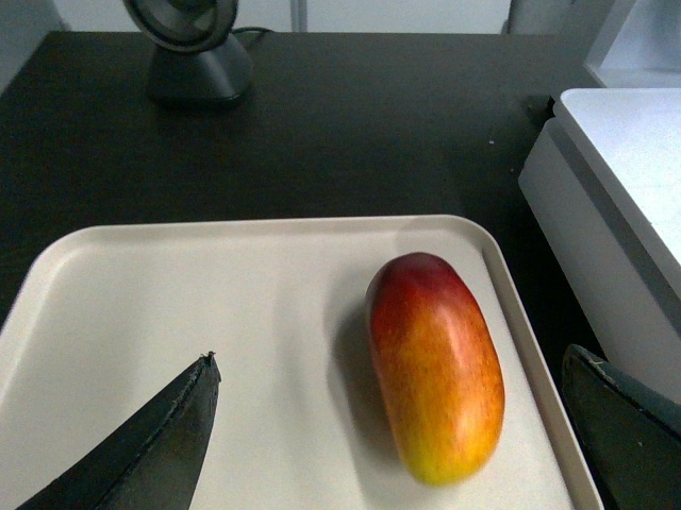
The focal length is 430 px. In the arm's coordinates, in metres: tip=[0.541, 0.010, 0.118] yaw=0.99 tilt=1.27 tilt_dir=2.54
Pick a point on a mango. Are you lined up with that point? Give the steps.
Mango: pixel (431, 347)
Going straight down, the gripper lands at: (357, 503)
Offset right in the image ≈ 0.030 m
Offset up in the image ≈ 0.049 m
Image right, in the arm's axes = (cos(yaw), sin(yaw)) = (cos(0.99), sin(0.99)) = (0.549, 0.836)
Image up, in the arm's axes = (-sin(yaw), cos(yaw)) = (-0.836, 0.549)
Move = offset right × image right + offset up × image up = 0.030 × (0.549, 0.836) + 0.049 × (-0.836, 0.549) = (-0.024, 0.052) m
New position = tip + move = (0.541, 0.010) + (-0.024, 0.052) = (0.517, 0.062) m
Length of the move = √((-0.024)² + 0.052²) = 0.057 m
Lined up (within 0.02 m)? 0.057 ≥ 0.02, so no
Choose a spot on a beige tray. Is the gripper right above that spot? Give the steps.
Beige tray: pixel (119, 305)
Going straight down, the gripper lands at: (357, 503)
Offset right in the image ≈ -0.144 m
Offset up in the image ≈ 0.109 m
Image right, in the arm's axes = (cos(yaw), sin(yaw)) = (cos(0.99), sin(0.99)) = (0.549, 0.836)
Image up, in the arm's axes = (-sin(yaw), cos(yaw)) = (-0.836, 0.549)
Move = offset right × image right + offset up × image up = -0.144 × (0.549, 0.836) + 0.109 × (-0.836, 0.549) = (-0.170, -0.061) m
New position = tip + move = (0.541, 0.010) + (-0.170, -0.061) = (0.371, -0.051) m
Length of the move = √((-0.170)² + (-0.061)²) = 0.181 m
Lined up (within 0.02 m)? 0.181 ≥ 0.02, so no
